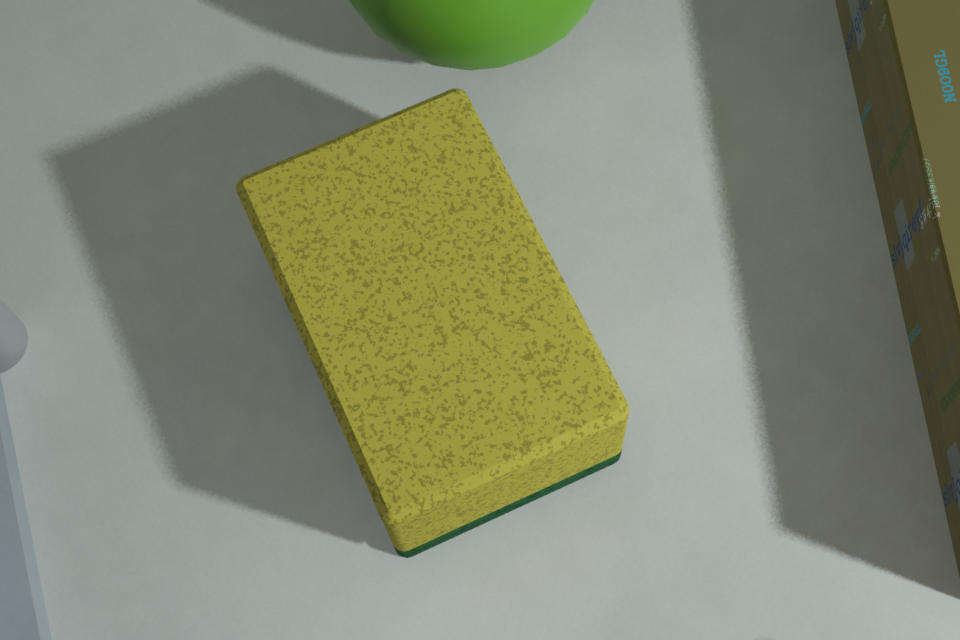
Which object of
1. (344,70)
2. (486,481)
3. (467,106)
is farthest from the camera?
(344,70)

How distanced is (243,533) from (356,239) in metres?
0.07

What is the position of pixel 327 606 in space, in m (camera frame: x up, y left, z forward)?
(-0.063, 0.034, 0.323)

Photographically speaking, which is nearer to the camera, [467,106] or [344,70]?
[467,106]

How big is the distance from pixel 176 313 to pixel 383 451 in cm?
7.9

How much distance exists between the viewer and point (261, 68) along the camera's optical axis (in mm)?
371

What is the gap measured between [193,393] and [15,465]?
43mm

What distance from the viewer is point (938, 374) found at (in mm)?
318

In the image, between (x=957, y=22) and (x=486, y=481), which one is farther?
(x=957, y=22)

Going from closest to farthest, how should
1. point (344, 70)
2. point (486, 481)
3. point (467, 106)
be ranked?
point (486, 481), point (467, 106), point (344, 70)

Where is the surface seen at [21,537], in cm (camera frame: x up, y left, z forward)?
(-4.8, 10.1, 32.3)

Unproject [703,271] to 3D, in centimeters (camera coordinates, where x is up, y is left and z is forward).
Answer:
(1.1, -5.3, 34.7)

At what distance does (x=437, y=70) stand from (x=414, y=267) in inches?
3.08

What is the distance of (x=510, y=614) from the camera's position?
1.052 ft

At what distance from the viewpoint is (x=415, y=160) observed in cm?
31.9

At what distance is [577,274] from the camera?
348mm

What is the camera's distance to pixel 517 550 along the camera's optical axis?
32.5cm

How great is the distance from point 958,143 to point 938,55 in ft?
0.07

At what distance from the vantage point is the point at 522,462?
29.6 cm

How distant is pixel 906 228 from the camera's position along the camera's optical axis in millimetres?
330

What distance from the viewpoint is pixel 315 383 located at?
1.119 feet

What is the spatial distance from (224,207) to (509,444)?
4.18 inches

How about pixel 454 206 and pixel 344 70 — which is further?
pixel 344 70
